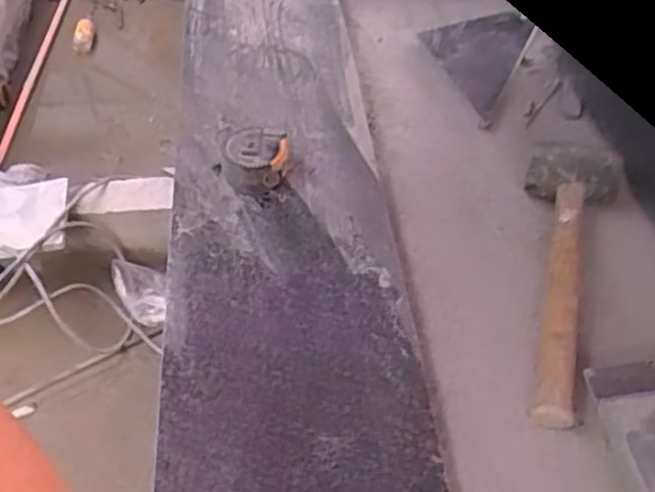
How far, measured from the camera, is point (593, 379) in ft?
1.93

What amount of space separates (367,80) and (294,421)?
0.50 meters

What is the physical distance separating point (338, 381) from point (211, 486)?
0.436ft

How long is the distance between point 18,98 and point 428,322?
2.08 meters

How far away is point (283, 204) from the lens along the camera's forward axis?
2.398ft

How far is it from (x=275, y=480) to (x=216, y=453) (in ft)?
0.17

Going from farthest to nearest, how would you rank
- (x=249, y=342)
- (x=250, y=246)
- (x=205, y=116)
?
1. (x=205, y=116)
2. (x=250, y=246)
3. (x=249, y=342)

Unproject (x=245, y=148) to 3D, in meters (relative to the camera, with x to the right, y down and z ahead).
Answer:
(-0.085, -0.102, 0.728)

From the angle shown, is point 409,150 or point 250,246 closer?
point 250,246

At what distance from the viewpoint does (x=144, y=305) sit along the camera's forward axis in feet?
5.43

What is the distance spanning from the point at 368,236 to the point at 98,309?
105.5 cm

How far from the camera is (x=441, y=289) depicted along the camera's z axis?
28.07 inches

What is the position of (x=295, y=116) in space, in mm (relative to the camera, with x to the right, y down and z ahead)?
(-38, -155, 833)

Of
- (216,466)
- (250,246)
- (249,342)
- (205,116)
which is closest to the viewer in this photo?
(216,466)

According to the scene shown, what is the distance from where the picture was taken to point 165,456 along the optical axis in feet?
1.77

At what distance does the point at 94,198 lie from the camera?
5.450 ft

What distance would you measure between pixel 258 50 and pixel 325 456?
1.904 ft

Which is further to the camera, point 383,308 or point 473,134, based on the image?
point 473,134

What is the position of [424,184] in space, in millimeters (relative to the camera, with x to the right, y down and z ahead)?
(115, -73, 834)

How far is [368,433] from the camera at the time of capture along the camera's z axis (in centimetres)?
55.8

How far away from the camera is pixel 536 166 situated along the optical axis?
0.75m

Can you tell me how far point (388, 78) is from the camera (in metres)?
0.94

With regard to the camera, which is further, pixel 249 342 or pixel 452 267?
pixel 452 267
